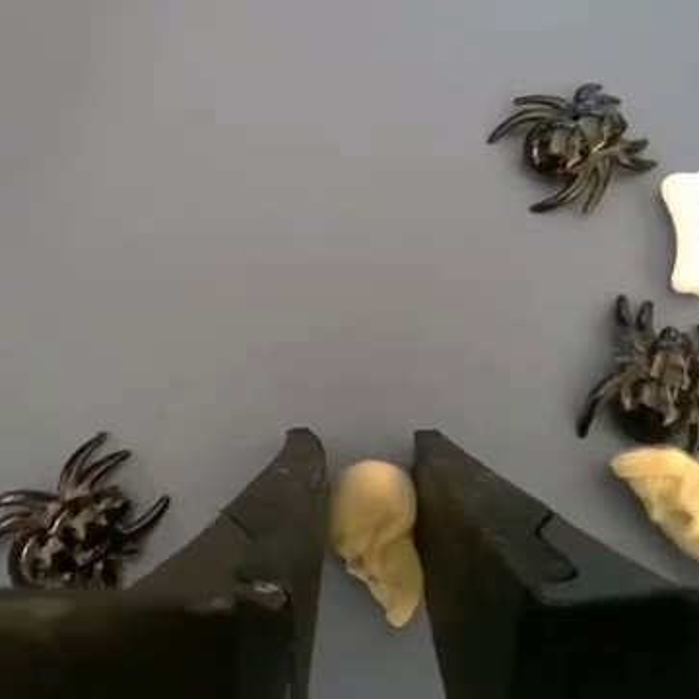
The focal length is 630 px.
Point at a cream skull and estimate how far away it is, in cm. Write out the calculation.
Location: (375, 529)
Edges: (367, 460), (382, 609)
Span in pixels = sqrt((382 - 367)**2 + (609 - 460)**2) = 150 px
True span ~ 2.4 cm
Depth = focal length * true span / span in pixels = 630 * 2.4 / 150 = 10.1 cm
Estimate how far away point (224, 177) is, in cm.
12.3
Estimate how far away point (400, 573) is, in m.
0.098
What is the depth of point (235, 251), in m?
0.120
